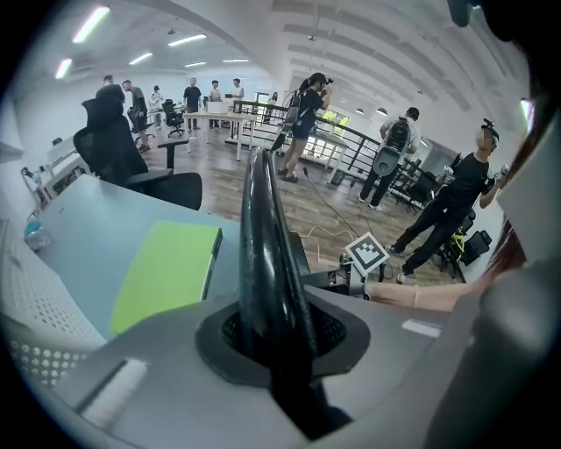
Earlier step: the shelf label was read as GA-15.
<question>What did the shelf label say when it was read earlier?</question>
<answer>It said GA-15.</answer>
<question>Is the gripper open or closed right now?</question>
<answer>The gripper looks closed, with its dark fingers together.</answer>
<question>Can you tell if the spot at pixel <264, 237> is closer to the camera than the spot at <394, 274>?</question>
<answer>Yes</answer>
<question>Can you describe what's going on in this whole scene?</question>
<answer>This is a wide fisheye view of a bright indoor space with a wood-look floor, ceiling lights and a black railing. Several people are standing around, some wearing backpacks or gear on their heads. In the foreground there is a pale blue-grey tabletop with a bright green flat item on it, and a black office chair beside it.</answer>
